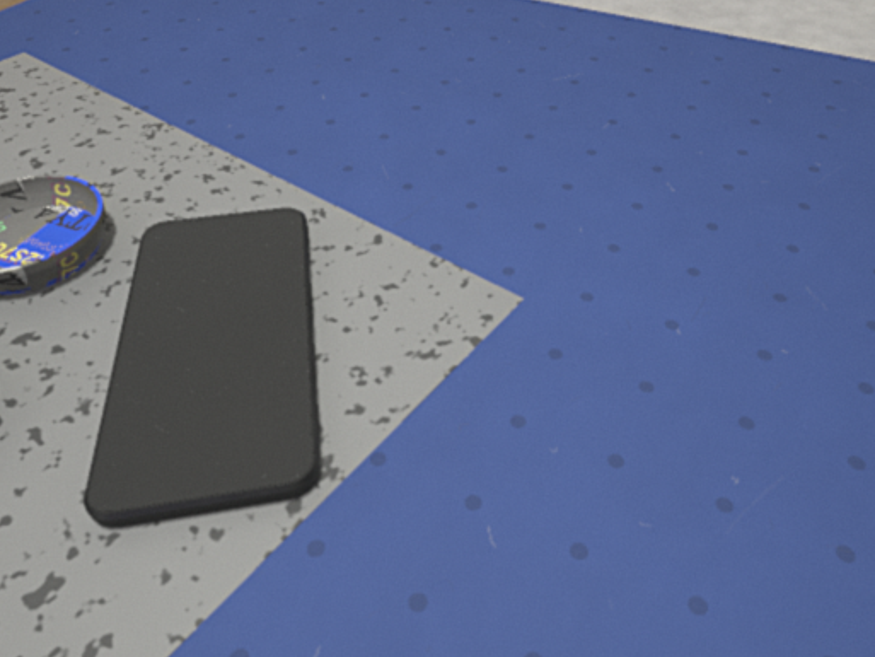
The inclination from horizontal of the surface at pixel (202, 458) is 0 deg.
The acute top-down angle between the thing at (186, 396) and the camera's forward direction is 8 deg.
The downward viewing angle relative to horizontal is 46 deg.
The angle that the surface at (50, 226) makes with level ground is 0 deg.
